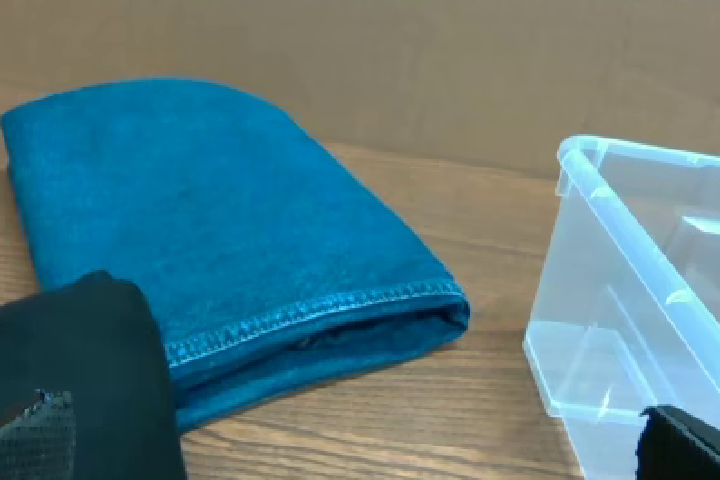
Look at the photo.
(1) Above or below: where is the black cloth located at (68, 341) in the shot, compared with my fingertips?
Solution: In the shot, the black cloth located at (68, 341) is above the fingertips.
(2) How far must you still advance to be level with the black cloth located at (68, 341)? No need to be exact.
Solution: Roughly 115 millimeters ahead of the tips.
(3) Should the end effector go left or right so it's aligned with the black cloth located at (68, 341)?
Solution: It's left for the black cloth located at (68, 341).
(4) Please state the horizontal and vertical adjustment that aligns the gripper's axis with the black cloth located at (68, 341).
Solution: Shift 112 millimeters left and 73 millimeters down.
